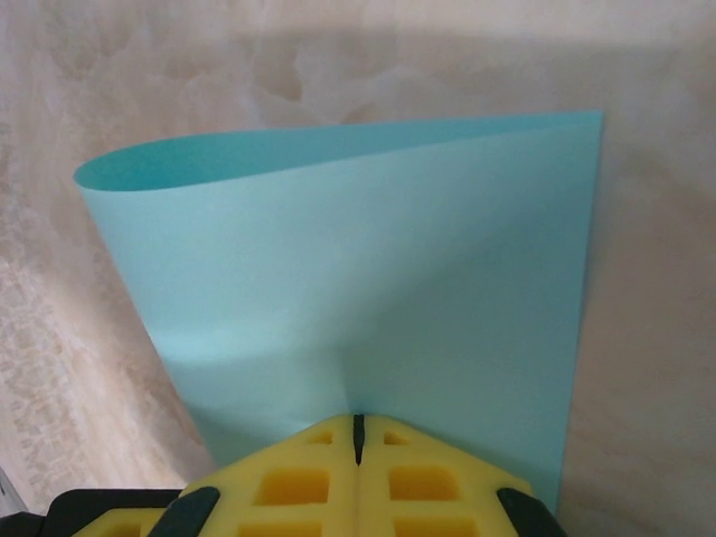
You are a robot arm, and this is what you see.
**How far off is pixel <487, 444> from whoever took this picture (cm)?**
It's about 7.6 cm away.

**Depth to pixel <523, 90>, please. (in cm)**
Estimated at 5.9 cm.

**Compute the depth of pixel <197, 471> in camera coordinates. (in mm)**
That's 159 mm.

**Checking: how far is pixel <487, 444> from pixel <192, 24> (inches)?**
My estimate is 4.3 in.

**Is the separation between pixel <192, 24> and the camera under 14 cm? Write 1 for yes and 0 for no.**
1

